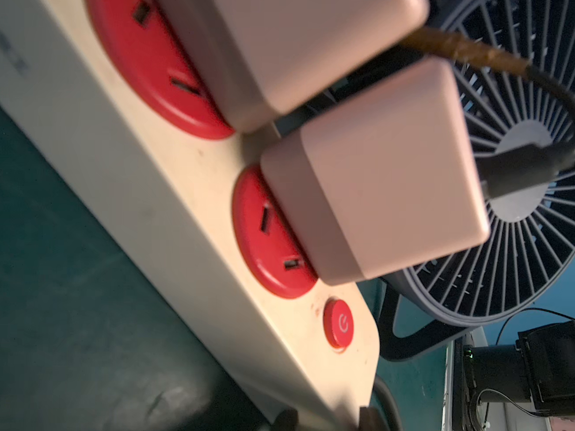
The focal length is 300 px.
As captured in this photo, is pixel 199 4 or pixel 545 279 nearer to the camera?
pixel 199 4

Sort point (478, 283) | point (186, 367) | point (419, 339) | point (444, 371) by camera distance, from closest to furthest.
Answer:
point (186, 367) < point (478, 283) < point (419, 339) < point (444, 371)

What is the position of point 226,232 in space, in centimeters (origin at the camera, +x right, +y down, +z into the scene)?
(-1.2, 0.4, 6.6)

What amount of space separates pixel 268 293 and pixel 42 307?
43 mm

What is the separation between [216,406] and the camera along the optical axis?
0.085 m

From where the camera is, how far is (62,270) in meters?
0.067

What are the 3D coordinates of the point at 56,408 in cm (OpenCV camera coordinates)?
(-4.3, 3.4, 6.1)

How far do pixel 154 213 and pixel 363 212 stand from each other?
4.4 centimetres

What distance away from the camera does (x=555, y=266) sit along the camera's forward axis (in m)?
0.118

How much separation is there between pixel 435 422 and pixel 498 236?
197 millimetres

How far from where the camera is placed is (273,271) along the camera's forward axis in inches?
2.81

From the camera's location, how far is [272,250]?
72 mm

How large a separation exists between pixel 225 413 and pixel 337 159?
0.074m

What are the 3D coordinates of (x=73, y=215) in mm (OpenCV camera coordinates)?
(-45, 0, 71)

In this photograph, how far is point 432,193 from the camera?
0.062 m

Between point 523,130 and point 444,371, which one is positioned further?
point 444,371

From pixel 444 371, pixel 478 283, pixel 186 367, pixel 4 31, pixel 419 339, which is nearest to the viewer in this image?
pixel 4 31

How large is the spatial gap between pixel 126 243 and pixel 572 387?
38.8cm

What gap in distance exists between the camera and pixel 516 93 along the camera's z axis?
0.093m

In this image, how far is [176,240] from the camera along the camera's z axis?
2.62 inches

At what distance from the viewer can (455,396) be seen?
286 mm

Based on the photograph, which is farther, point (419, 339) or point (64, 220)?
point (419, 339)
